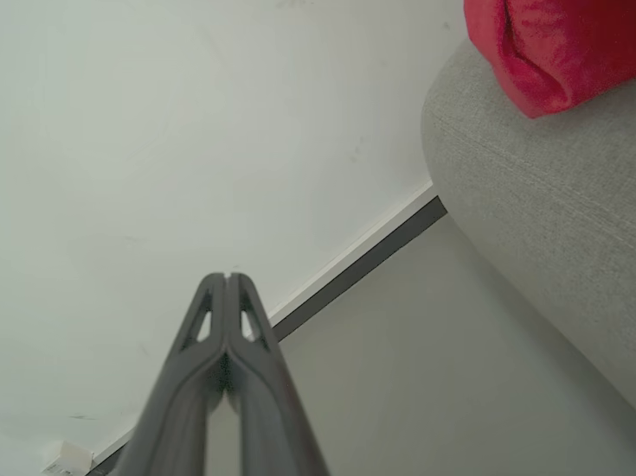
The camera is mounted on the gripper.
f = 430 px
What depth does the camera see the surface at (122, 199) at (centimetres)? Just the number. 63.0
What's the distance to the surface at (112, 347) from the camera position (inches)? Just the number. 30.6
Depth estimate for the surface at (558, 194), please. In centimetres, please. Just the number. 26.7
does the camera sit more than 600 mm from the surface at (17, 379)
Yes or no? Yes
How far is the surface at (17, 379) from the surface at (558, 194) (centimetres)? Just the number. 96.2
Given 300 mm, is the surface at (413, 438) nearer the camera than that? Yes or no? No
